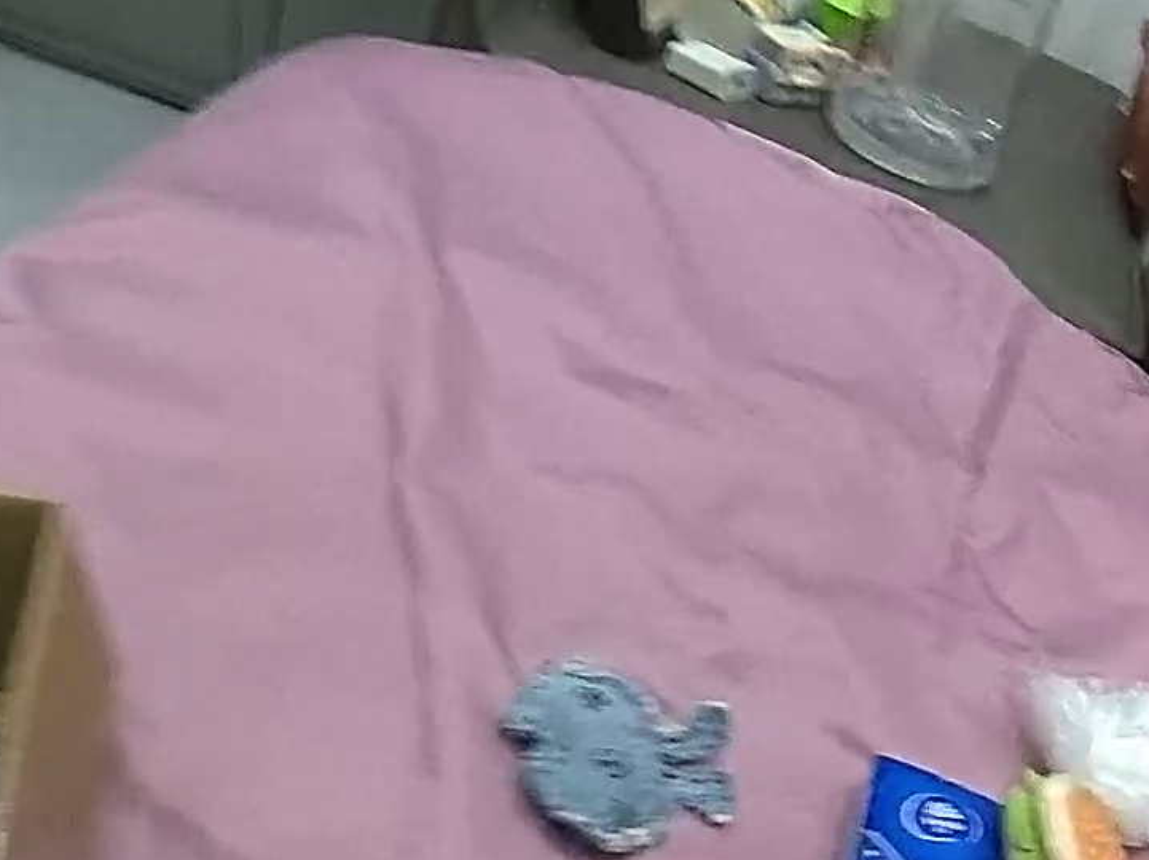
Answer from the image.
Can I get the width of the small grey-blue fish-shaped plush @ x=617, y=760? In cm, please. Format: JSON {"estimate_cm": 7.5}
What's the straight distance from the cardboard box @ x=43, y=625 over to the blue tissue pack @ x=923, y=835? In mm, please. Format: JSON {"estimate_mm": 245}
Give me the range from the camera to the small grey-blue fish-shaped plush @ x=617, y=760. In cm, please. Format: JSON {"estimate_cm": 33.4}
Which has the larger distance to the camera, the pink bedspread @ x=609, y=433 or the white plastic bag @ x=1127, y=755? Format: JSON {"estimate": "pink bedspread"}
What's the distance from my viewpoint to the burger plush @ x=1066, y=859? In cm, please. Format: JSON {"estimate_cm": 29.7}
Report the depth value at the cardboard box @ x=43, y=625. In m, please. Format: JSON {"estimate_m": 0.248}
